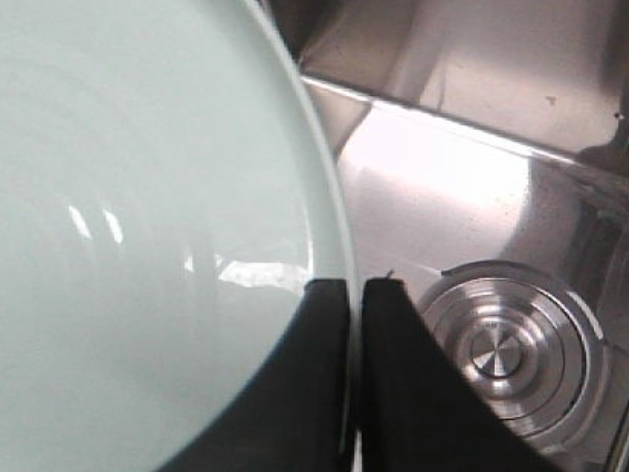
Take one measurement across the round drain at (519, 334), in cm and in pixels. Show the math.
True size ≈ 13.0 cm
Edges: (460, 266), (593, 419)
Size in the image = √((593 − 460)² + (419 − 266)²) = 203 px
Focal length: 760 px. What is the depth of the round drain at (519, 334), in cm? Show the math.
Depth = focal length × true size / size in the image = 760 × 13.0 / 203 = 48.7 cm
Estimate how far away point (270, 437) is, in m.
0.073
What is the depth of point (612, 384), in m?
0.466
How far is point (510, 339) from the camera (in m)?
0.492
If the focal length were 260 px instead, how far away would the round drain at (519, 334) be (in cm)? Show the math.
Depth = focal length × true size / size in the image = 260 × 13.0 / 203 = 16.7 cm
